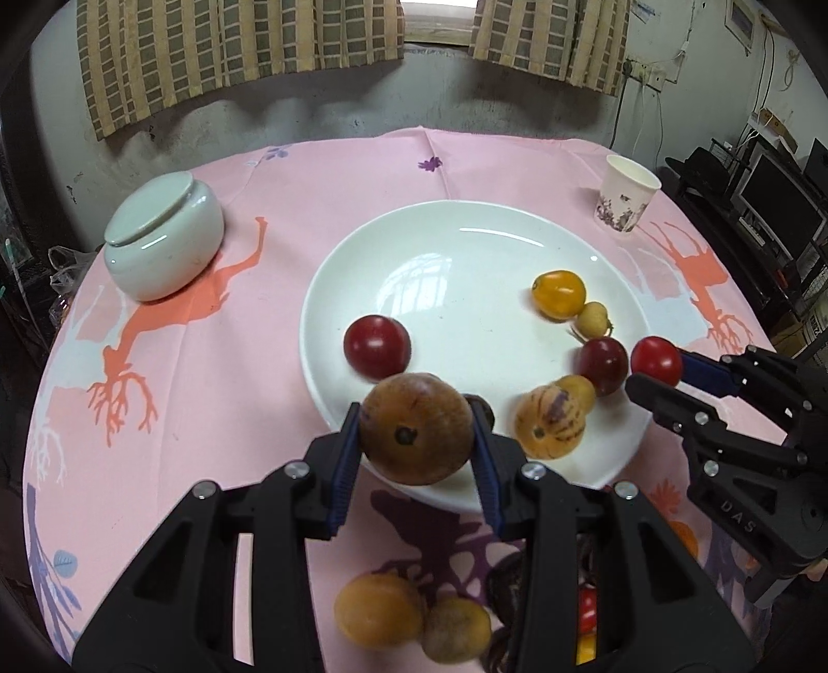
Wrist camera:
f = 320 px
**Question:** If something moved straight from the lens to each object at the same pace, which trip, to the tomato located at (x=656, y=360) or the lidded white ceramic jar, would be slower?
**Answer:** The lidded white ceramic jar

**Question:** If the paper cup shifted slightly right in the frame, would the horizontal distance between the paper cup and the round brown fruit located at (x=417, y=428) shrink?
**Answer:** No

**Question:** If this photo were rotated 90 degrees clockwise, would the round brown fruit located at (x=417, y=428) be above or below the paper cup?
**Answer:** Above

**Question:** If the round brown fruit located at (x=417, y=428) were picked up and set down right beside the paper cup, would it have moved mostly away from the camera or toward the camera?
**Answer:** Away from the camera

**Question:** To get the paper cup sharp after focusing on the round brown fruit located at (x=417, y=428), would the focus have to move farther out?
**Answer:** Yes

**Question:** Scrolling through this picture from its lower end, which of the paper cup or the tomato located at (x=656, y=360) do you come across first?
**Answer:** The tomato

